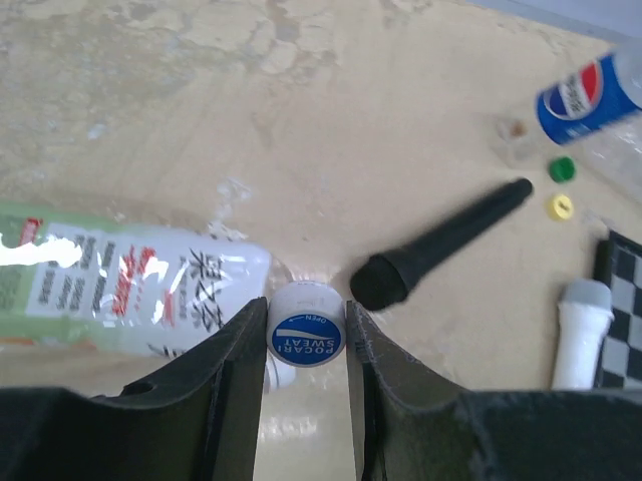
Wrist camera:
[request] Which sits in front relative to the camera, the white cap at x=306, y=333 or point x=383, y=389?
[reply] point x=383, y=389
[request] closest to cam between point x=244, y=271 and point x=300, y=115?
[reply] point x=244, y=271
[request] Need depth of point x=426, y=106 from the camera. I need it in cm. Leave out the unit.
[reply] 41.4
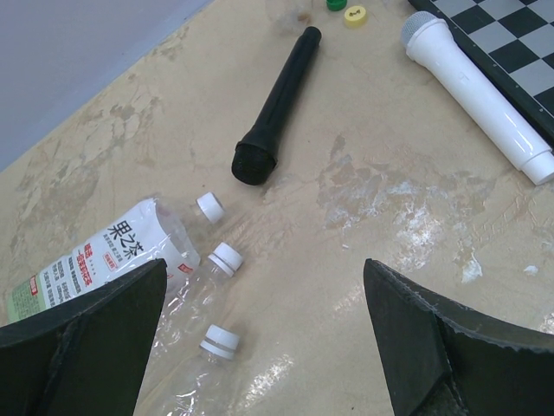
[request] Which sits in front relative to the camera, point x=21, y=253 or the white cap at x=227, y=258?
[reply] white cap at x=227, y=258
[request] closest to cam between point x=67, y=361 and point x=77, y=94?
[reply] point x=67, y=361
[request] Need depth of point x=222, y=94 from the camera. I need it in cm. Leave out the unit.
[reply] 47.1
